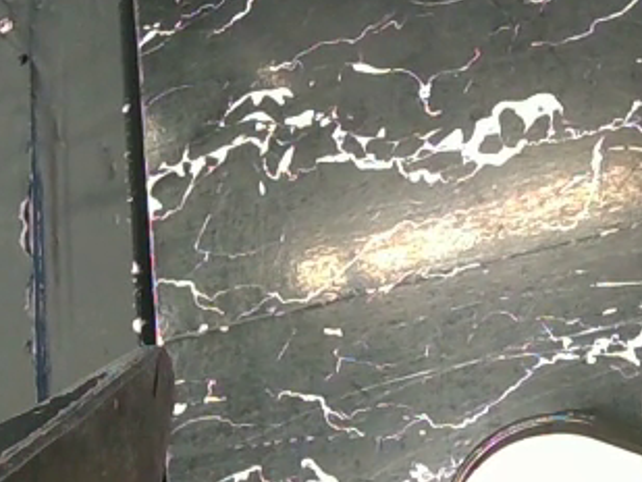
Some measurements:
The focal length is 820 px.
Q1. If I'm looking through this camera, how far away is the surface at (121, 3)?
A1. about 44.9 cm

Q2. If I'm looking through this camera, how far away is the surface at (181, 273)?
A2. about 38.9 cm

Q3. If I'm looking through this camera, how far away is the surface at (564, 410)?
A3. about 28.9 cm

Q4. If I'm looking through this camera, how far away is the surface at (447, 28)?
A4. about 35.0 cm

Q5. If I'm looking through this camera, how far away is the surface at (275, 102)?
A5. about 38.5 cm

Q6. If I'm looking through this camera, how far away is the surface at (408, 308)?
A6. about 32.9 cm

